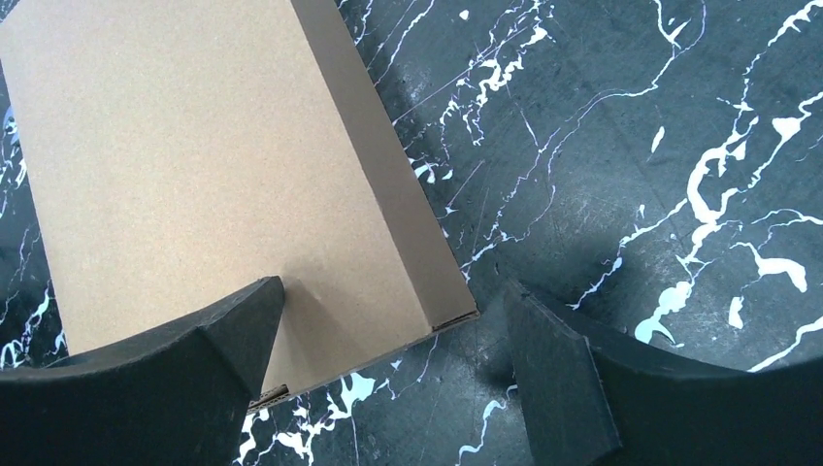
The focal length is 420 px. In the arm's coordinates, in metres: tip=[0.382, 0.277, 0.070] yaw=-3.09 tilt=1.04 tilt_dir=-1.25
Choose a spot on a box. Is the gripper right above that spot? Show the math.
Box: pixel (221, 174)
Where the gripper would land: (390, 287)
Gap right in the picture ~ -0.071 m
Gap up in the picture ~ 0.047 m
Picture right, in the arm's axes = (cos(yaw), sin(yaw)) = (cos(-3.09), sin(-3.09)) = (-0.999, -0.052)
Picture up, in the arm's axes = (-sin(yaw), cos(yaw)) = (0.052, -0.999)
Move = gap right * picture right + gap up * picture up = -0.071 * (-0.999, -0.052) + 0.047 * (0.052, -0.999) = (0.073, -0.043) m
Goal = tip + move = (0.382, 0.277) + (0.073, -0.043) = (0.455, 0.234) m
Length of the move = sqrt(0.073**2 + (-0.043)**2) = 0.085 m
Lined up (within 0.02 m)? 0.085 >= 0.02, so no
